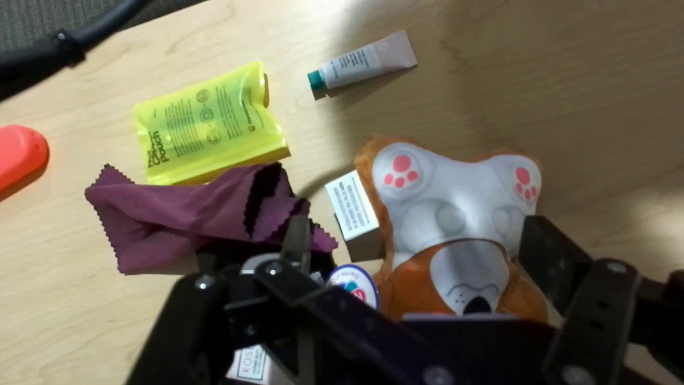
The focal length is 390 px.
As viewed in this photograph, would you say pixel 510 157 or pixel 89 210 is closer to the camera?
pixel 510 157

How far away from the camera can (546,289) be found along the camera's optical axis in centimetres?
14.2

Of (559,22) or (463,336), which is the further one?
(559,22)

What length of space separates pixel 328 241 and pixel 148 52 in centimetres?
19.8

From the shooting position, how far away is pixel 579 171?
0.232 m

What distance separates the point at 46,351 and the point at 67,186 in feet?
0.380

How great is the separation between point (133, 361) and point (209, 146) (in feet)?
0.507

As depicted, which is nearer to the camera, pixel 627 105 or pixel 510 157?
pixel 510 157

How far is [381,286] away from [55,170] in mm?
253

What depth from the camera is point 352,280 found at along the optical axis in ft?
0.630

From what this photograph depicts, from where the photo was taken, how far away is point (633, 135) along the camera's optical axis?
22.9 centimetres

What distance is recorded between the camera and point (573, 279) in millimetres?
126

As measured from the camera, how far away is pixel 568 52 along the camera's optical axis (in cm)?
23.8

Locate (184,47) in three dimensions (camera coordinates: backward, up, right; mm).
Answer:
(-274, 102, -112)

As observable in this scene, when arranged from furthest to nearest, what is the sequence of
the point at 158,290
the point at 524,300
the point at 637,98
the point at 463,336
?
the point at 158,290 > the point at 637,98 > the point at 524,300 > the point at 463,336

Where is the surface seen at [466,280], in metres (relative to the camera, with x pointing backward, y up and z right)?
(-0.172, -0.038, 0.053)

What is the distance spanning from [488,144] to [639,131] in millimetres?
85

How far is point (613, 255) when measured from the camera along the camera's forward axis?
0.226m

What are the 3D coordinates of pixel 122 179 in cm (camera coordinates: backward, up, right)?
(-26.8, 1.0, -15.2)

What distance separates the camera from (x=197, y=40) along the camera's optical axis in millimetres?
273

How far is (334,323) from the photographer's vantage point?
0.282ft

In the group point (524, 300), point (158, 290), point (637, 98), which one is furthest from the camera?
point (158, 290)

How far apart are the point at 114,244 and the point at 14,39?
122.4 cm
